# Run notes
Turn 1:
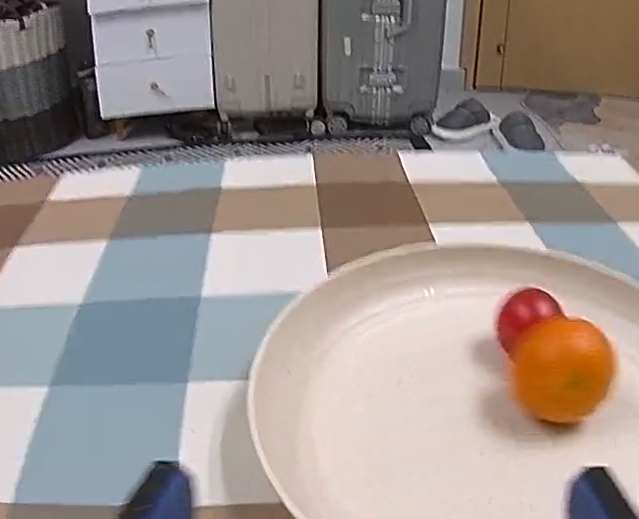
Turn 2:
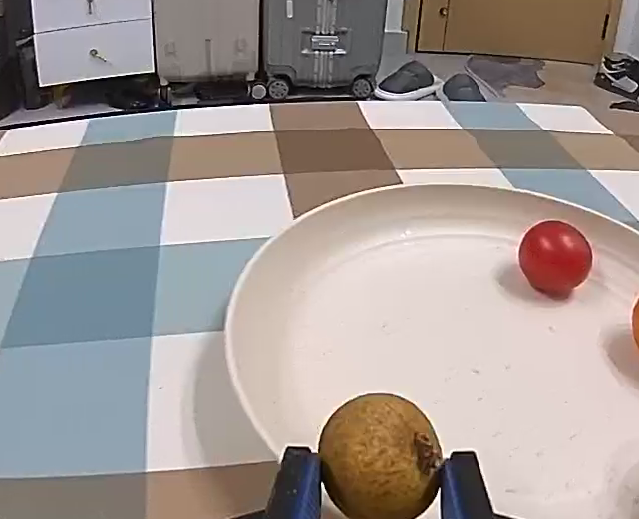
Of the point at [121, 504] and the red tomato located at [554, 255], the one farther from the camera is the red tomato located at [554, 255].
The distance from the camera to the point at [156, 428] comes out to 22.2 centimetres.
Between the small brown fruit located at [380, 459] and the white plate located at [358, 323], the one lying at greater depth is the white plate.
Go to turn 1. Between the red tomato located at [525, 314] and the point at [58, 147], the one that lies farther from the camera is the point at [58, 147].
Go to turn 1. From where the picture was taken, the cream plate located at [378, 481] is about 23.3 centimetres away.
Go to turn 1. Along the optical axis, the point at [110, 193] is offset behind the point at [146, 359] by 16.9 centimetres.
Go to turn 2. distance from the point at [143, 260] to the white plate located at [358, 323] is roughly 12.1 centimetres
